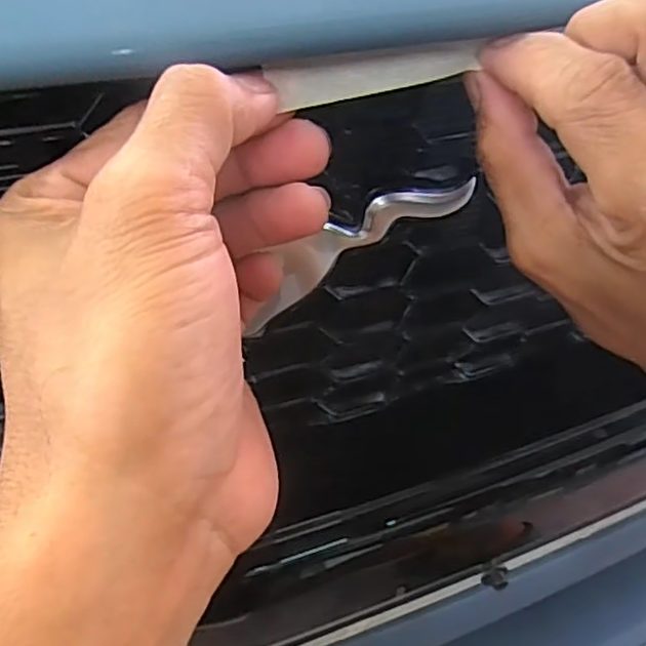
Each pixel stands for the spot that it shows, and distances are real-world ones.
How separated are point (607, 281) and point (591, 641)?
420mm

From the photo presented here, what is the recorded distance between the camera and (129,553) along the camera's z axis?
13.2cm

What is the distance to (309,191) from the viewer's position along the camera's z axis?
0.186 metres

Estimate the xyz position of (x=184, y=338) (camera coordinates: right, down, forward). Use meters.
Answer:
(-0.028, 0.003, 0.133)

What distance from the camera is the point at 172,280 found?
0.135 meters

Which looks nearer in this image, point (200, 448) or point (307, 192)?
point (200, 448)

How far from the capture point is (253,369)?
309mm

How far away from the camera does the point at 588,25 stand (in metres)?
0.175

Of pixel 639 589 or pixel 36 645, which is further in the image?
pixel 639 589

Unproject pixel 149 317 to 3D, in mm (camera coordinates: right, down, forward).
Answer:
(-34, -1, 130)

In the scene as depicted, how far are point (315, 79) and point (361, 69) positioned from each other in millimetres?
15

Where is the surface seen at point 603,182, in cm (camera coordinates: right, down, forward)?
(7.0, -3.5, 16.8)

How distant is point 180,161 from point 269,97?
0.130 ft

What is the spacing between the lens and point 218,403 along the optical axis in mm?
142

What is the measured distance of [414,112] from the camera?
9.84 inches

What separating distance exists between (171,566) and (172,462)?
25mm

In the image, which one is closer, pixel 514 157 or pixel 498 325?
pixel 514 157

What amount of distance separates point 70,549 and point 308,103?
0.421ft

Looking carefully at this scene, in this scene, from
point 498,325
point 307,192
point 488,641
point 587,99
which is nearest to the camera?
point 587,99

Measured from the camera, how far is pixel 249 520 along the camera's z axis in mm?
162

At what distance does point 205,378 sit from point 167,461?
1.8cm

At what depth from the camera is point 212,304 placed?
141mm

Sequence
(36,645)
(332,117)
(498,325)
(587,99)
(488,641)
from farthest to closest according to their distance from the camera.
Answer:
(488,641)
(498,325)
(332,117)
(587,99)
(36,645)
